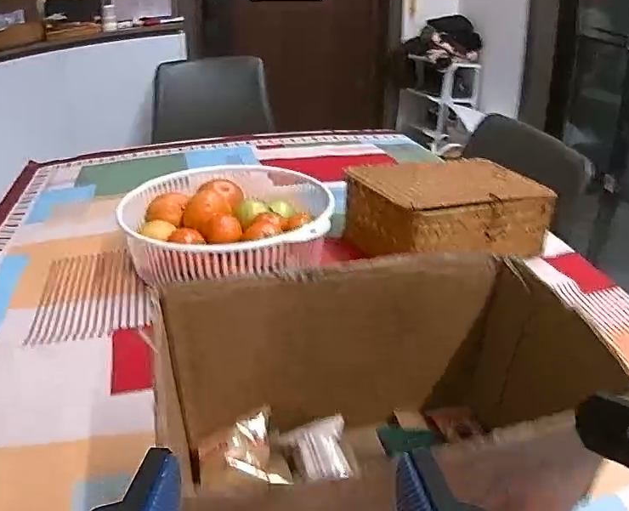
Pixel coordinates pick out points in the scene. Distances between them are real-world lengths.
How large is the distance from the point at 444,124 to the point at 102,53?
140.6 centimetres

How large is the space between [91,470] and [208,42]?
2.238 m

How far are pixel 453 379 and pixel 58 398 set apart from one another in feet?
1.097

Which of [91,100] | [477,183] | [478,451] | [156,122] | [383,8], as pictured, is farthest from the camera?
[383,8]

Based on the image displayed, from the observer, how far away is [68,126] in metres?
1.776

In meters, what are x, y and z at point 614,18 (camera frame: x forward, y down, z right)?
(1.464, -0.855, 1.030)

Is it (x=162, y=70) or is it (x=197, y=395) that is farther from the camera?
(x=162, y=70)

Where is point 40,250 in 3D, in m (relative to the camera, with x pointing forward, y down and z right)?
(0.665, -0.017, -0.383)

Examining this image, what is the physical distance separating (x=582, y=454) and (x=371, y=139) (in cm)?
102.1

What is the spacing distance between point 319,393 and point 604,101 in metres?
1.757

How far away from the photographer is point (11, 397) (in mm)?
402

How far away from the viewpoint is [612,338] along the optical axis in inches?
20.26

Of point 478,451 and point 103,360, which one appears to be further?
point 103,360

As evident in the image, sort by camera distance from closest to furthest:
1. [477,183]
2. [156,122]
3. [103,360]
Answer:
[103,360], [477,183], [156,122]

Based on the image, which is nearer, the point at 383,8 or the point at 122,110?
the point at 122,110

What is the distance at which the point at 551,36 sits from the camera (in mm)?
1733

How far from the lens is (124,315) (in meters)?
0.524

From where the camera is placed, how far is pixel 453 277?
0.332m

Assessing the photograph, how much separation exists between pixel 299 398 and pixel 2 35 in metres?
1.984

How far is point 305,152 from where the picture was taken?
1057 mm

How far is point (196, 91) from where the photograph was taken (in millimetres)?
1623

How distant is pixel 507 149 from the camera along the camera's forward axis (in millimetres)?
948

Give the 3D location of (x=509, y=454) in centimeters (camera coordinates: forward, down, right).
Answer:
(19.9, 8.2, 8.4)
